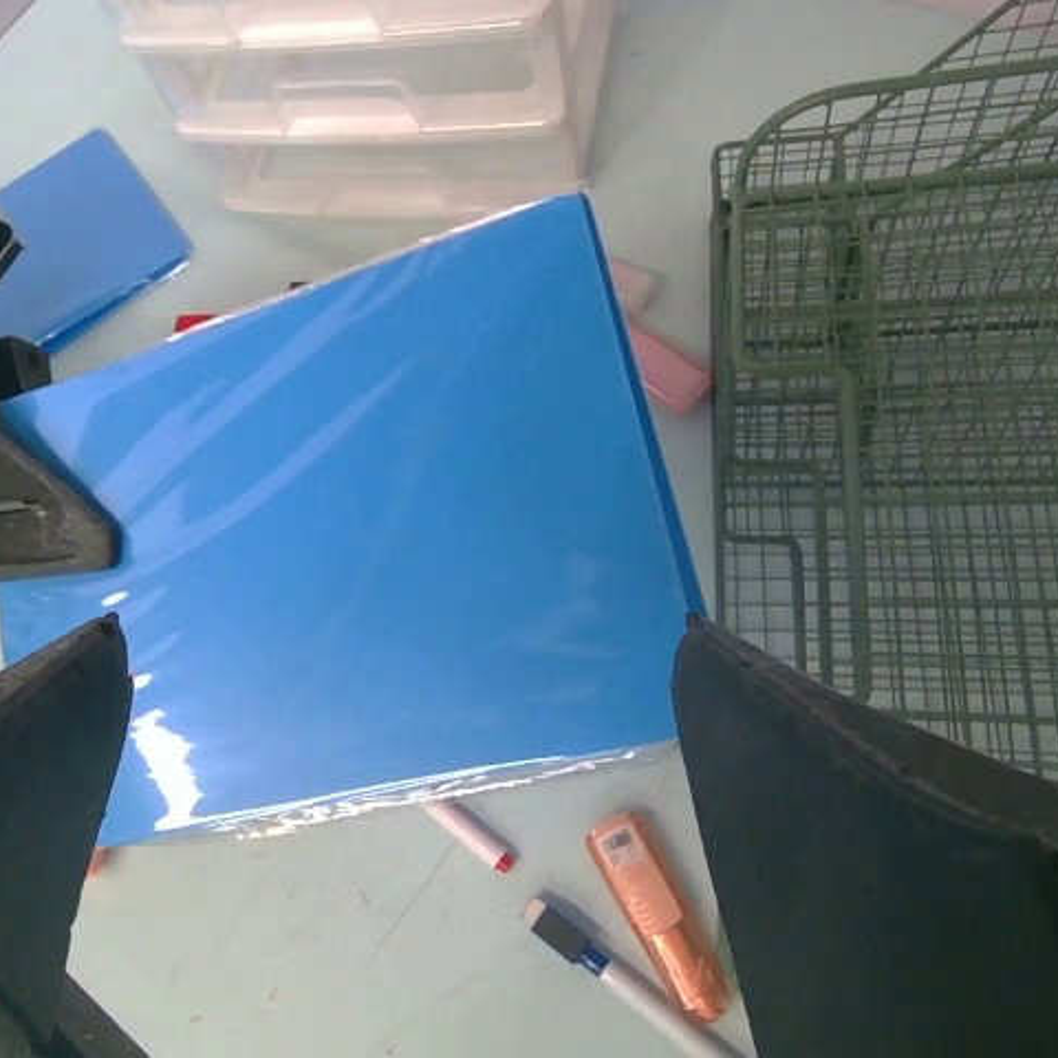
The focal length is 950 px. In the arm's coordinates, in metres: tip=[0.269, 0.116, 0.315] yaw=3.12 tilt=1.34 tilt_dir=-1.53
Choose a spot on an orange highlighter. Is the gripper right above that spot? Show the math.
Orange highlighter: at (624, 849)
Spot straight below the gripper: (515, 779)
Offset right in the image ≈ 0.020 m
Offset up in the image ≈ 0.000 m
Image right, in the arm's axes = (cos(yaw), sin(yaw)) = (cos(3.12), sin(3.12)) = (-1.000, 0.022)
Image up, in the arm's axes = (-sin(yaw), cos(yaw)) = (-0.022, -1.000)
Move = offset right × image right + offset up × image up = 0.020 × (-1.000, 0.022) + 0.000 × (-0.022, -1.000) = (-0.020, 0.000) m
New position = tip + move = (0.269, 0.116) + (-0.020, 0.000) = (0.249, 0.116) m
Distance to move = √((-0.020)² + 0.000²) = 0.02000 m
Lined up (within 0.02 m)? 0.02000 ≥ 0.02, so no
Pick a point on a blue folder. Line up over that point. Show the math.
Blue folder: at (397, 589)
Spot straight below the gripper: (515, 779)
Offset right in the image ≈ -0.029 m
Offset up in the image ≈ 0.053 m
Image right, in the arm's axes = (cos(yaw), sin(yaw)) = (cos(3.12), sin(3.12)) = (-1.000, 0.022)
Image up, in the arm's axes = (-sin(yaw), cos(yaw)) = (-0.022, -1.000)
Move = offset right × image right + offset up × image up = -0.029 × (-1.000, 0.022) + 0.053 × (-0.022, -1.000) = (0.028, -0.054) m
New position = tip + move = (0.269, 0.116) + (0.028, -0.054) = (0.297, 0.062) m
Distance to move = √(0.028² + (-0.054)²) = 0.061 m
Lined up already (within 0.02 m)? 0.061 ≥ 0.02, so no
